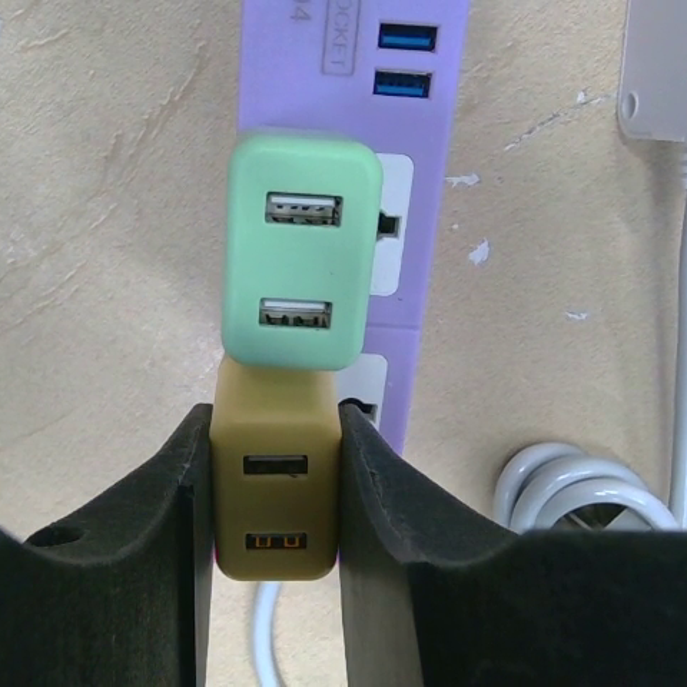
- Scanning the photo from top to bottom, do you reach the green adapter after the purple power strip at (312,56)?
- Yes
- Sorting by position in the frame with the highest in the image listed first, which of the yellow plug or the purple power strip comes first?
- The purple power strip
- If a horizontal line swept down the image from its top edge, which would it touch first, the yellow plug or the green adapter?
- The green adapter
